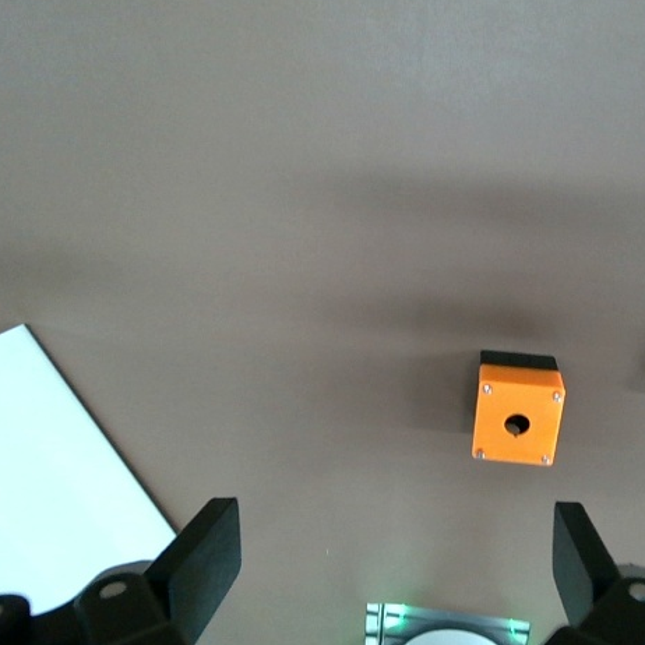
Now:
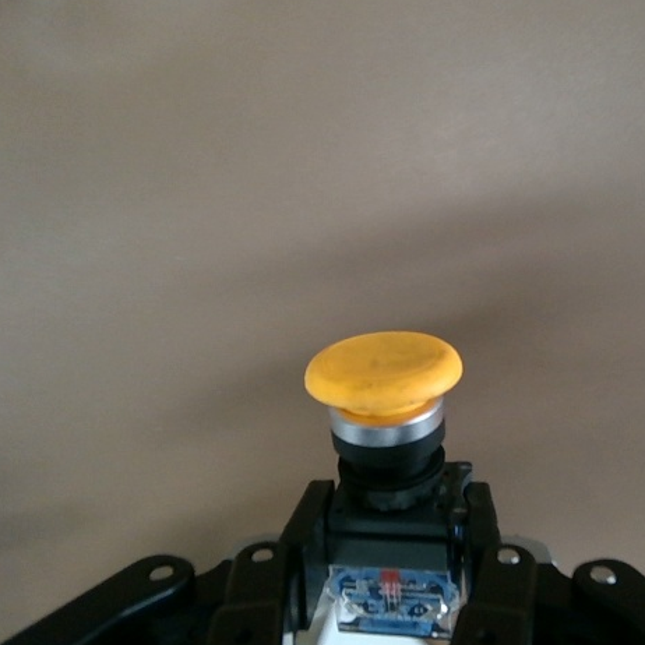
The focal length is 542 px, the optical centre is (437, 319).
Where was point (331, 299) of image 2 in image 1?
[34, 33]
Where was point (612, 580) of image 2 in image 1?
on the gripper
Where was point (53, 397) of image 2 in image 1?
out of view
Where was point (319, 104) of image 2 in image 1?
out of view
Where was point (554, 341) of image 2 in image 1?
[248, 153]
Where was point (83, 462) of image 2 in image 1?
out of view
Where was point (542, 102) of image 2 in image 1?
out of view
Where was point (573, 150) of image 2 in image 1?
out of view
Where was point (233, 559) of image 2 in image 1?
on the gripper
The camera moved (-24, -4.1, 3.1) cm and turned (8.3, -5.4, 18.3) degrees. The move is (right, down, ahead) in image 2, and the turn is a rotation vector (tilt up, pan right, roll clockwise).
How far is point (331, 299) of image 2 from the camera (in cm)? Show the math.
In image 1: (34, 33)
Lens distortion: small
With the camera's turn undone = (34, 33) rotated by (-8.3, 5.4, -18.3) degrees = (74, 255)
Parallax in x = 74 - 331 = -257 px
Pixels from centre = 74 - 437 = -363 px
Depth = (focal length * move right - pixels from centre * move ahead) / parallax = (542 * (-24) - (-363) * 3.1) / (-257) = (-13008 - (-1125.3)) / (-257) = -11882.7 / (-257) = 46.2 cm
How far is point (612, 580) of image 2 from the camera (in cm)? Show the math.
In image 1: it moves with the camera, so can't triangulate
Depth: about 10.6 cm
